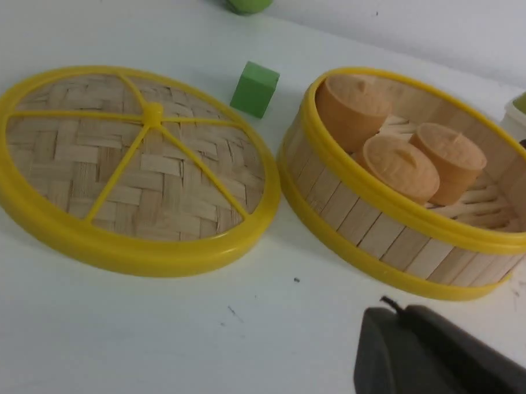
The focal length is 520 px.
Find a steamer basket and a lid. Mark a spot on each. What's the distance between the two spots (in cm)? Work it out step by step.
Steamer basket: pixel (376, 225), depth ~ 36.7 cm
Lid: pixel (131, 167), depth ~ 34.7 cm
Gap across the image ~ 17.4 cm
Depth gap = 36.7 - 34.7 = 2.0 cm
Straight-line distance = sqrt(gap across the image**2 + depth gap**2) = sqrt(17.4**2 + 2.0**2) = 17.5 cm
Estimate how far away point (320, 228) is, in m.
0.398
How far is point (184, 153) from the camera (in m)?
0.369
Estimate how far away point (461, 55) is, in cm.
77.9
